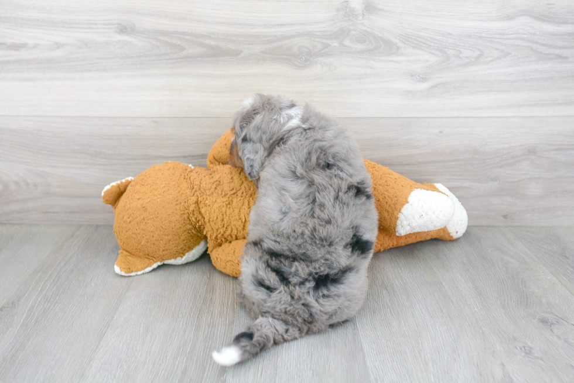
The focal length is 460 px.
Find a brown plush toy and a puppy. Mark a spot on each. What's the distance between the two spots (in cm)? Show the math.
Brown plush toy: pixel (228, 200), depth ≈ 65.1 cm
Puppy: pixel (299, 225), depth ≈ 54.2 cm
Gap across the image ≈ 10.2 cm
Depth gap = 65.1 - 54.2 = 10.9 cm
Straight-line distance = √(gap across the image² + depth gap²) = √(10.2² + 10.9²) = 14.9 cm
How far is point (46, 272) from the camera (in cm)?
67.9
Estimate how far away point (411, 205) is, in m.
0.662
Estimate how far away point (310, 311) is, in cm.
54.3
